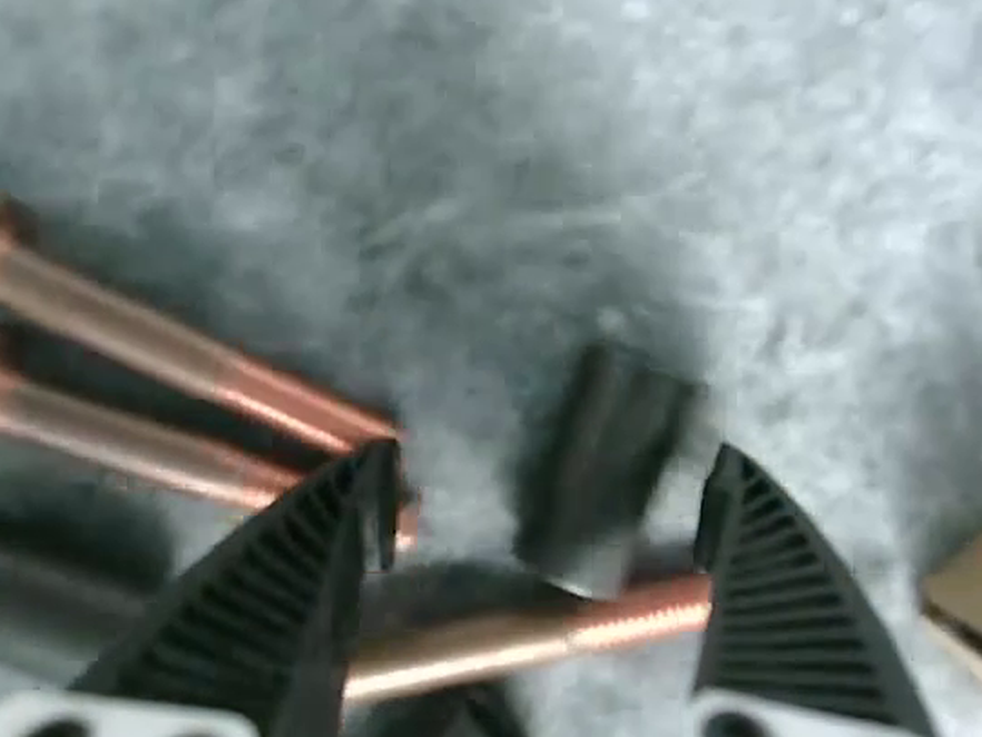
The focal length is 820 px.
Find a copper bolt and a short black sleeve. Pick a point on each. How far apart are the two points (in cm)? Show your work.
Copper bolt: at (520, 648), depth ≈ 11.4 cm
Short black sleeve: at (601, 458), depth ≈ 10.8 cm
Difference in the image plane ≈ 2.9 cm
Depth difference = 11.4 − 10.8 = 0.6 cm
Total distance = √(difference in the image plane² + depth difference²) = √(2.9² + 0.6²) = 3.0 cm
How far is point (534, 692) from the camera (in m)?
0.121
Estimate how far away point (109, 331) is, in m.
0.112
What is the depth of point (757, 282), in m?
0.119
